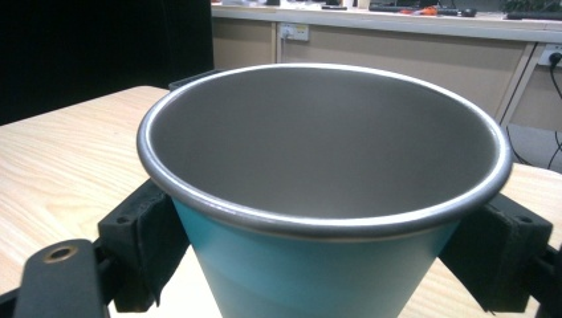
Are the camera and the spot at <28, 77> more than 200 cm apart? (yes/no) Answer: no
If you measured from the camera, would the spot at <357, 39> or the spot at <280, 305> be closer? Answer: the spot at <280, 305>
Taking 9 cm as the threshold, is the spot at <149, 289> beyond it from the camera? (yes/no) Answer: no
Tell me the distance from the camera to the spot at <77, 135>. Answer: about 44.7 cm
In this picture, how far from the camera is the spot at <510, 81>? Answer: about 126.1 cm
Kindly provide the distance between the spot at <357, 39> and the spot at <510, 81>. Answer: about 71.8 cm
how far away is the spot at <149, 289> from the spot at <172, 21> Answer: about 160.4 cm
